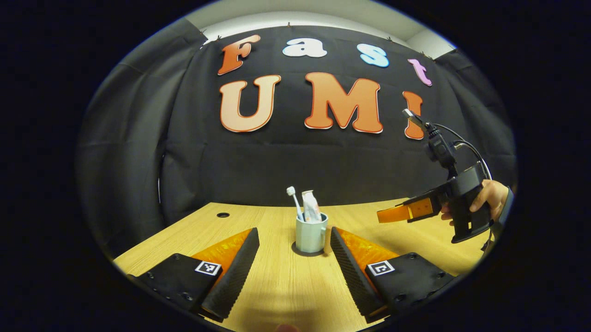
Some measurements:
Please determine how far apart the cup near (310,234) and the coaster near (308,251) are. In millimeters, please.
Answer:
73 millimetres
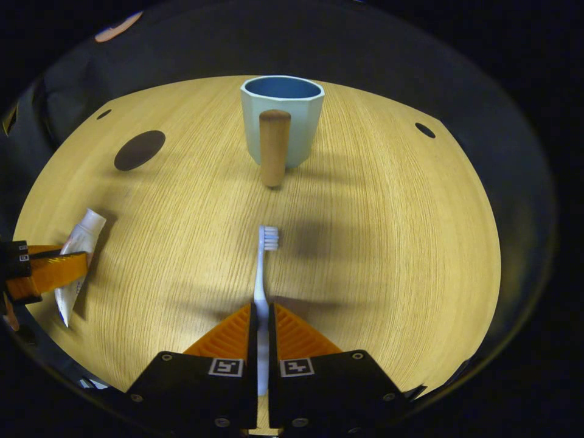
Please determine how far apart the coaster near (139,150) and the desktop near (386,243) are. In millimeters, please.
Answer:
352 millimetres
